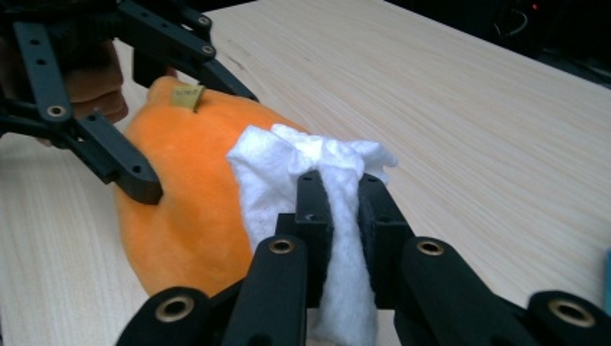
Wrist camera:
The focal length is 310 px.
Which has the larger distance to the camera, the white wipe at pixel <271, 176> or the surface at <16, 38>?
surface at <16, 38>
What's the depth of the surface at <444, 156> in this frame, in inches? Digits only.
11.3
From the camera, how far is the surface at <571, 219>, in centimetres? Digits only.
24.0
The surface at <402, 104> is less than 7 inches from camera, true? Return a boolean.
False
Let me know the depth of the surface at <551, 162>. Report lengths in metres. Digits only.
0.284
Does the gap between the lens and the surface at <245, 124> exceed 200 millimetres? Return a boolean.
False
